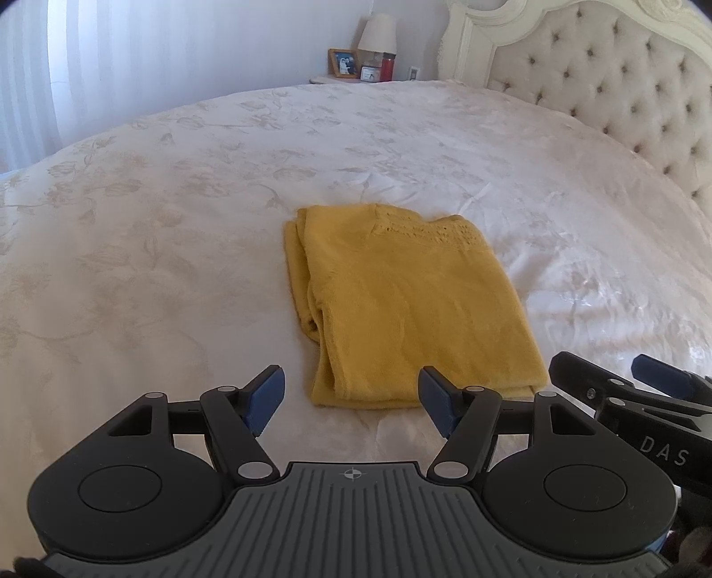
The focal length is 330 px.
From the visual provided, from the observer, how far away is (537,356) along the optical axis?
0.841ft

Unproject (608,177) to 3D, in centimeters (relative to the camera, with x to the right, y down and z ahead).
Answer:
(76.9, -36.9, 72.8)

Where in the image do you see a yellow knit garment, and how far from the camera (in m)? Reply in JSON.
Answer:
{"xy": [414, 307], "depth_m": 0.282}

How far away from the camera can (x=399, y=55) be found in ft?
4.723

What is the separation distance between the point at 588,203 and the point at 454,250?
19.74 inches

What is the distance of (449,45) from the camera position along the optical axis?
117.8 cm

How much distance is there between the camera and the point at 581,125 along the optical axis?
0.881 metres

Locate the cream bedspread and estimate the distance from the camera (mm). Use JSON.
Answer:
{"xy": [178, 222], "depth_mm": 348}

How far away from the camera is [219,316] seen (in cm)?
26.5

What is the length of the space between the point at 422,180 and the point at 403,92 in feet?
2.074

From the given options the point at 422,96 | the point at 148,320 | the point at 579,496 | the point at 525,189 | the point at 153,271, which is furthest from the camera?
the point at 422,96

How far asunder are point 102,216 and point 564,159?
3.560ft

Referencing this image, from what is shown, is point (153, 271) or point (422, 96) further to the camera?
point (422, 96)

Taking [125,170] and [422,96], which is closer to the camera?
[125,170]

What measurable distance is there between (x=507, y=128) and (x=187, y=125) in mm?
876

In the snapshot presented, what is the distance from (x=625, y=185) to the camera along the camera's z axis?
0.702m

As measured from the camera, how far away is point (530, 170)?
25.42 inches

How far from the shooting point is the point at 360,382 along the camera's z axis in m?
0.224

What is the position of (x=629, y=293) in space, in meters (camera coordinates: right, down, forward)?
(0.423, -0.009, 0.378)
